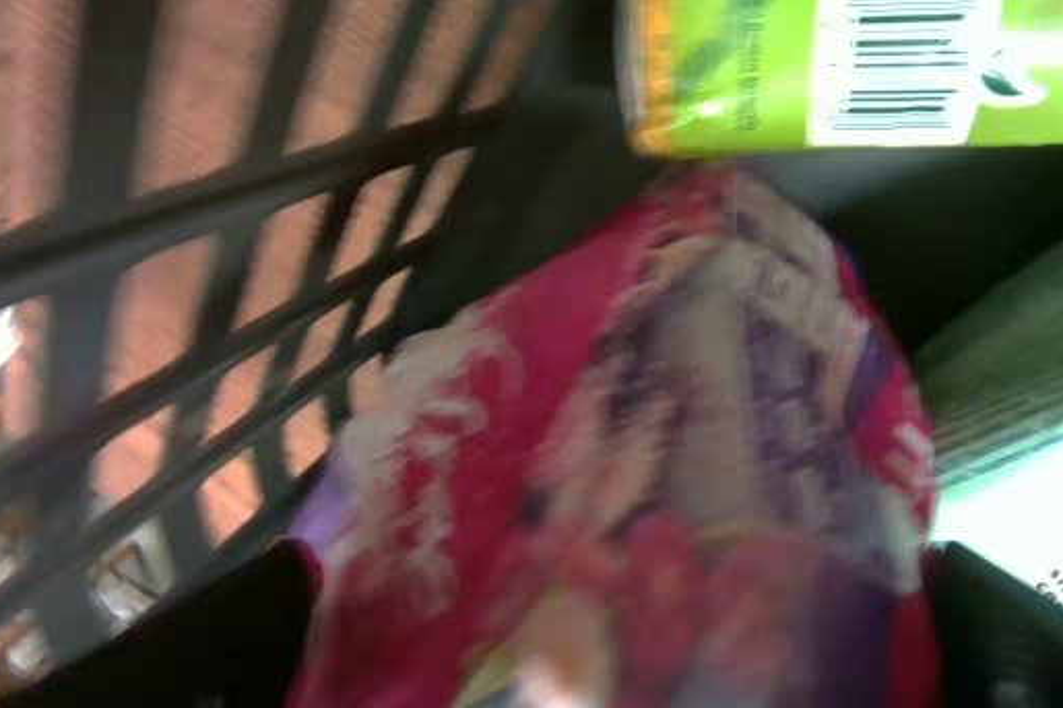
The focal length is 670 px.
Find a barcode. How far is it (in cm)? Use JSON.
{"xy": [909, 15], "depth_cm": 8.2}
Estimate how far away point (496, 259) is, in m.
0.17
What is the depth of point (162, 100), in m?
0.07
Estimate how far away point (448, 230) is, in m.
0.17
